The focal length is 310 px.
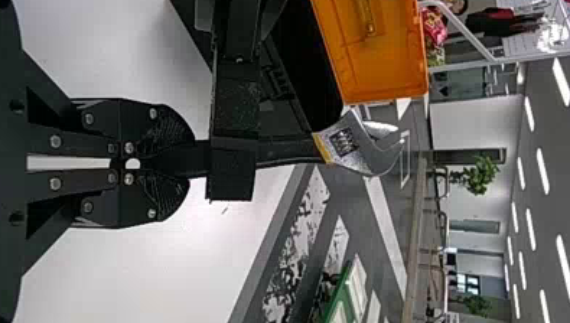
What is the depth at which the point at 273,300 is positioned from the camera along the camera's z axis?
2.070 m

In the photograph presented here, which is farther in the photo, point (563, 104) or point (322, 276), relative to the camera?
point (563, 104)

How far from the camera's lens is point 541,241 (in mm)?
7155

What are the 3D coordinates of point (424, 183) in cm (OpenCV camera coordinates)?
(363.3, 58.1, 807.1)

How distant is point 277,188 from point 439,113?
34.560 ft

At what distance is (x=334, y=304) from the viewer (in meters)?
2.453

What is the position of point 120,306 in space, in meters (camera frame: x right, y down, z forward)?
(-0.209, 0.184, 0.397)

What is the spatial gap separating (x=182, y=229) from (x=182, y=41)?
0.973 feet

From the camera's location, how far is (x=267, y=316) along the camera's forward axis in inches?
79.10

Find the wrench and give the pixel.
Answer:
[357,144]

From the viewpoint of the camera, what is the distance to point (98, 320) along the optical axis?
0.373m

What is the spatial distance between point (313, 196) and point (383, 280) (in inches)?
109.76

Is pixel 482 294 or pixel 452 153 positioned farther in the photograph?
pixel 482 294

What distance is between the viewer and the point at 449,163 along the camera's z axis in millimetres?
10348

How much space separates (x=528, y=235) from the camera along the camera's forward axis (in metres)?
8.312

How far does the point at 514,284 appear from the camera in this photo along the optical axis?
405.41 inches

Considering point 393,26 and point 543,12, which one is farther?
point 543,12

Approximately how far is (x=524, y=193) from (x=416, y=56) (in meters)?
10.459
